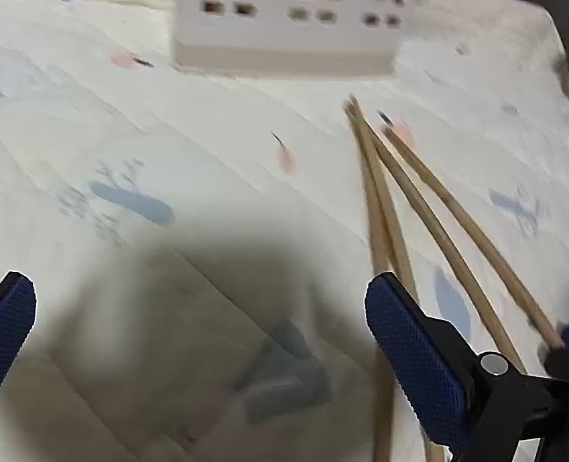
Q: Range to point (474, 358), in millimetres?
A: 81 mm
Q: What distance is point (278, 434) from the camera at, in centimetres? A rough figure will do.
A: 15 cm
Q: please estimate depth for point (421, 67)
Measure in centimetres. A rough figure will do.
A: 36 cm
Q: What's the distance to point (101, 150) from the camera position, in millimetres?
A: 215 mm
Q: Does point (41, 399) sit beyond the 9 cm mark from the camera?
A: yep
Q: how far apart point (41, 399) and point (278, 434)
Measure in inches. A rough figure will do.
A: 4 in
